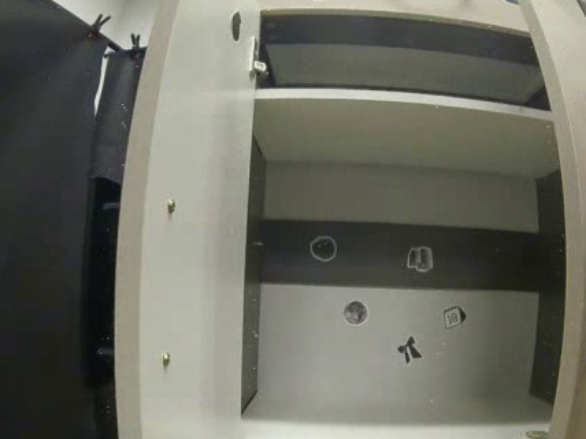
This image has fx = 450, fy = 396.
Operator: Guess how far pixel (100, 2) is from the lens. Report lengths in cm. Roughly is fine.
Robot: That's 138 cm.
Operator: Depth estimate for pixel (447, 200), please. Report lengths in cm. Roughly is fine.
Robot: About 70 cm from the camera.
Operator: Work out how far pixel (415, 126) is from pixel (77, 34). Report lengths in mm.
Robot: approx 880 mm
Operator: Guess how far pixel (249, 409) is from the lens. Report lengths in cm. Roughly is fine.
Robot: 53 cm or so.
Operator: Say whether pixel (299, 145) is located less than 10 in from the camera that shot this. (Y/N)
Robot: N.
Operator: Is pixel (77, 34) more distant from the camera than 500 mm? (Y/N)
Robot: Y.
